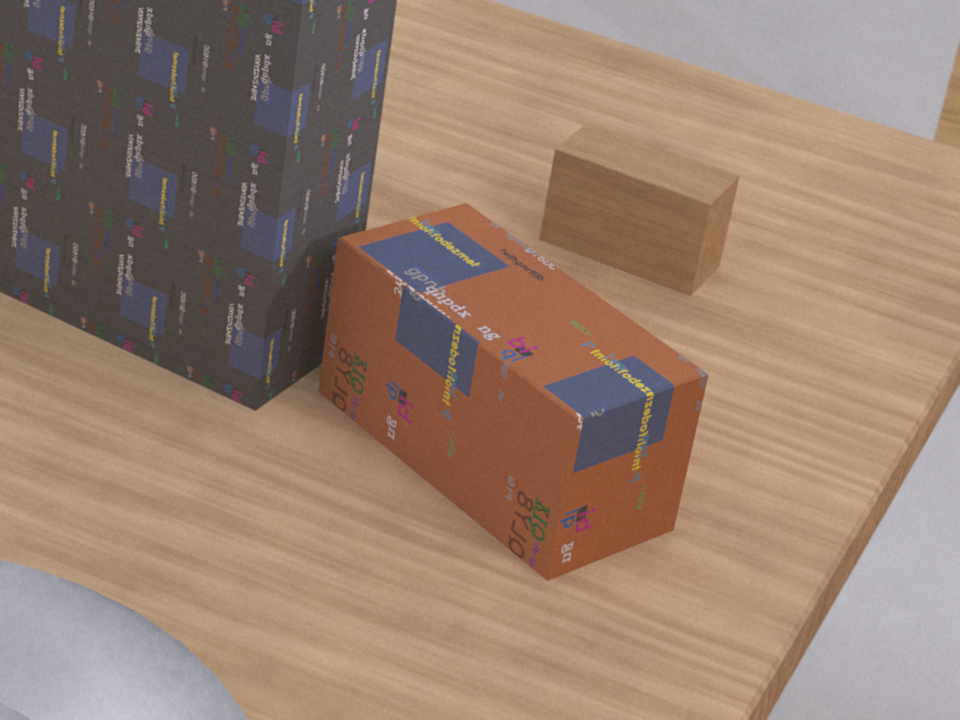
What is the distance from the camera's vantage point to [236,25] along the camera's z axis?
878 mm

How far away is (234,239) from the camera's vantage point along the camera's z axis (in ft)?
3.011

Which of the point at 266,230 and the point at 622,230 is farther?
the point at 622,230

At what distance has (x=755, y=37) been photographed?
3.003m

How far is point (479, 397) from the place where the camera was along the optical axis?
0.886m

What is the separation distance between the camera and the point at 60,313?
3.213ft

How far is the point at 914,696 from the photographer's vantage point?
197.2 centimetres

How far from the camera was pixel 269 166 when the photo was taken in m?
0.895

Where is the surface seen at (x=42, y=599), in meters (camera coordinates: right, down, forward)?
(-0.140, 0.077, 0.812)

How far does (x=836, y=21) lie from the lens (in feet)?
10.099

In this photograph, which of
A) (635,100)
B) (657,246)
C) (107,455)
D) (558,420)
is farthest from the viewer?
(635,100)

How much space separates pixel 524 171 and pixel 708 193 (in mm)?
119

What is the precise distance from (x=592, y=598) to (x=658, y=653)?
0.034 meters

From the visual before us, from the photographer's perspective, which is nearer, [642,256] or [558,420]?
[558,420]

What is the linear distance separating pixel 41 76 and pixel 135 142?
0.149ft

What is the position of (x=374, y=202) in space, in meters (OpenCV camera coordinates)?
(-0.046, -0.068, 1.098)

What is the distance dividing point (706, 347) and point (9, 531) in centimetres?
31.1
